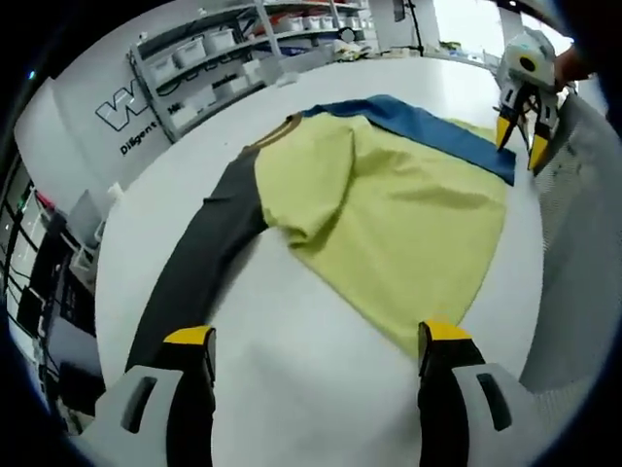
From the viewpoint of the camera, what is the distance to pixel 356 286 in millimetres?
146

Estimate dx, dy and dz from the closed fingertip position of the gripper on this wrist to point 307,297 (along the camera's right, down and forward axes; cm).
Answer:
(-0.3, -0.2, 2.7)

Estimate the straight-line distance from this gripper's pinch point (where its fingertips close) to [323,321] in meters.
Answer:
0.019

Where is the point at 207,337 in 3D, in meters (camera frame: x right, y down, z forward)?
(-0.054, 0.052, 0.083)

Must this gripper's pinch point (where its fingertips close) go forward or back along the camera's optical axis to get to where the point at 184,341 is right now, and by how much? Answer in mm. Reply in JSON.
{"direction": "back", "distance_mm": 51}

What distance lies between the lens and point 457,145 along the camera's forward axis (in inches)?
8.68

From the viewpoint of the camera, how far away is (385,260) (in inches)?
5.98

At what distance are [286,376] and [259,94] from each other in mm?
1100

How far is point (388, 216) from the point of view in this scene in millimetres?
177

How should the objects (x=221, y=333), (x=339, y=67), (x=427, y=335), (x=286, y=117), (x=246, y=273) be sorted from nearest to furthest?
1. (x=427, y=335)
2. (x=221, y=333)
3. (x=246, y=273)
4. (x=286, y=117)
5. (x=339, y=67)

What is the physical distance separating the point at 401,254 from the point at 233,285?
0.484 feet

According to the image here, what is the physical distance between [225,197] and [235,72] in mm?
2930

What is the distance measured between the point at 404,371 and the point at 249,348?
11.2cm

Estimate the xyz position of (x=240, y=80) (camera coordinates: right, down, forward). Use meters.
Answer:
(-0.844, -1.720, 1.747)

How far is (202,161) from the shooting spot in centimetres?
41.0

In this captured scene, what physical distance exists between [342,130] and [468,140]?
196 millimetres

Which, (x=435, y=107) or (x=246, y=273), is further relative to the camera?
(x=435, y=107)

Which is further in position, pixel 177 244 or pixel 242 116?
pixel 242 116

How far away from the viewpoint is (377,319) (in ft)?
0.416

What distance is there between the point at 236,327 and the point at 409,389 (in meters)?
0.137

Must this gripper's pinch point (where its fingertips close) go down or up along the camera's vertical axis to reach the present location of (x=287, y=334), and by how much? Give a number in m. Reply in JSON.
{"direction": "down", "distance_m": 0.023}

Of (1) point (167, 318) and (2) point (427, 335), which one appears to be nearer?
(2) point (427, 335)

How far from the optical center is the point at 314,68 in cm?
119.5

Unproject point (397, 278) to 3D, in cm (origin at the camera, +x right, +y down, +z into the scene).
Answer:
(6.0, 3.3, 14.1)

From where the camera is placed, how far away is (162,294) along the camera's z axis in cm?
18.5

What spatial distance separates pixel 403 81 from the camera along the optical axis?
49.2cm

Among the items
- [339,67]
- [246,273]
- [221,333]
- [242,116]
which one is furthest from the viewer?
[339,67]
